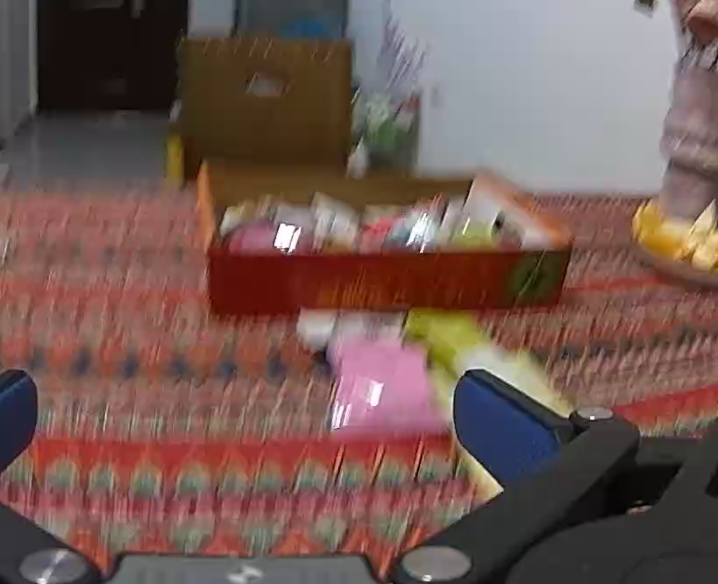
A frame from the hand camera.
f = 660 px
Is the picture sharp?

No, it has motion blur.

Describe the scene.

An open, shallow box full of assorted small items sits on a patterned cloth, with a pink item and a yellow-green one lying in front of it. A plate of yellow food is at the right edge, and a dark door and a pale wall are in the background. Parts of a gripper show along the bottom.

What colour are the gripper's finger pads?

The finger pads are dark blue.

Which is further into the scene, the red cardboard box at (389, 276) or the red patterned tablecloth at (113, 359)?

red cardboard box

